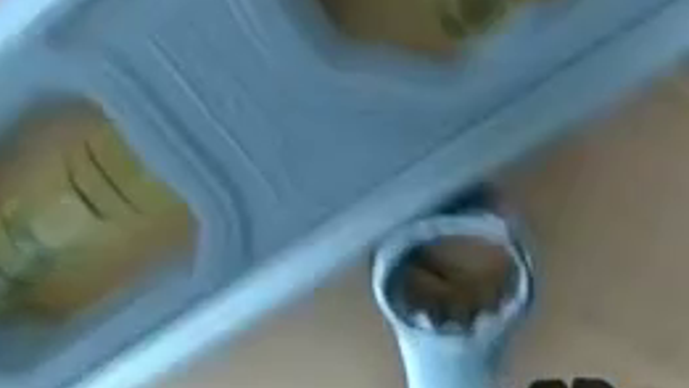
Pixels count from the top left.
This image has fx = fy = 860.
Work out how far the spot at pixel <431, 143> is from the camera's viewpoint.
3.3 in
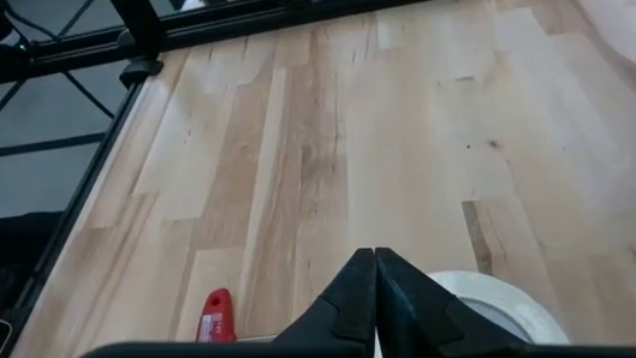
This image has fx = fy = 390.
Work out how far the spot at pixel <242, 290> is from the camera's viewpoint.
11.7 in
